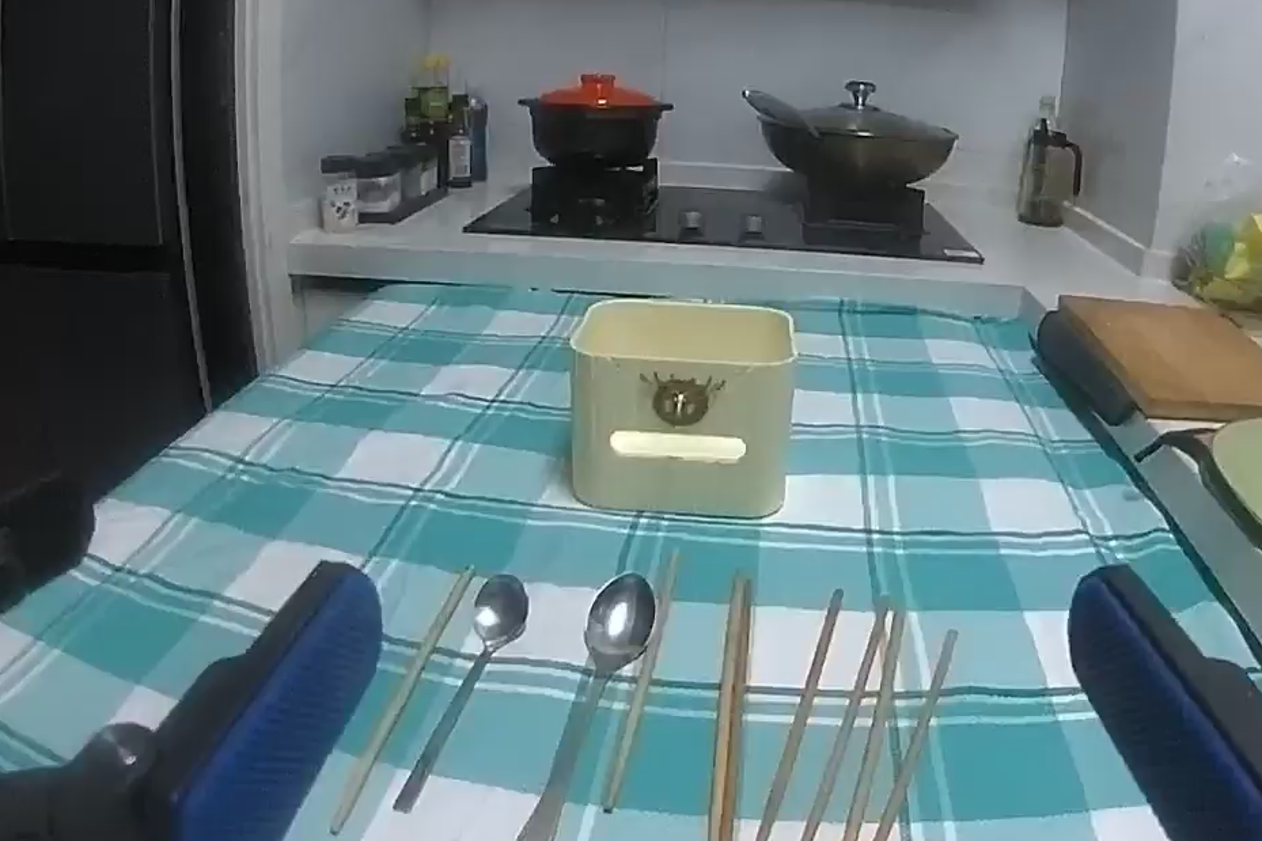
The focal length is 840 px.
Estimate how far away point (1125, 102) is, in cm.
120.0
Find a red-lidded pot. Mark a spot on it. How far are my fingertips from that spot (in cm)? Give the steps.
Where the fingertips would meet: at (728, 549), depth ≈ 12.9 cm
Red-lidded pot: at (602, 124), depth ≈ 125.6 cm
Ahead = object depth - fingertip depth = 125.6 - 12.9 = 112.7 cm
Right of the fingertips ≈ -18.5 cm
Down from the fingertips ≈ -33.7 cm
Distance = √(ahead² + right² + down²) = √(112.7² + (-18.5)² + (-33.7)²) = 119.1 cm
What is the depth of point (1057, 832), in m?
0.325
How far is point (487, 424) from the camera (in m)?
0.725
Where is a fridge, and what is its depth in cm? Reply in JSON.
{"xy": [37, 80], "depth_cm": 97.7}
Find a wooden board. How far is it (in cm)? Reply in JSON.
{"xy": [1183, 363], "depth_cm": 73.0}
